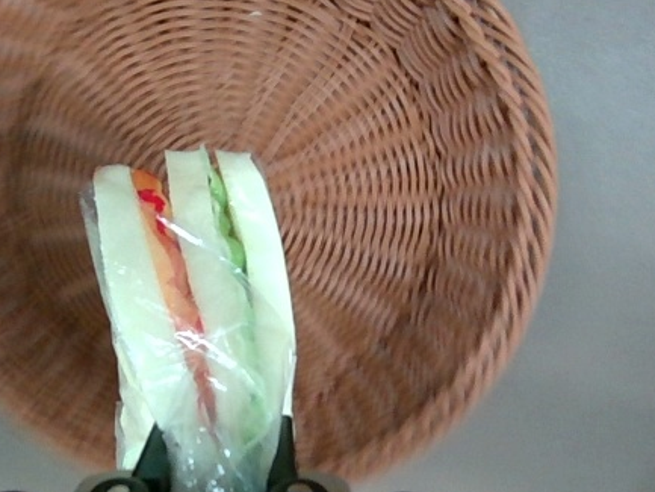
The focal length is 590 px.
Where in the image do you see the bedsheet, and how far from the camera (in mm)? This photo doesn't show any bedsheet.
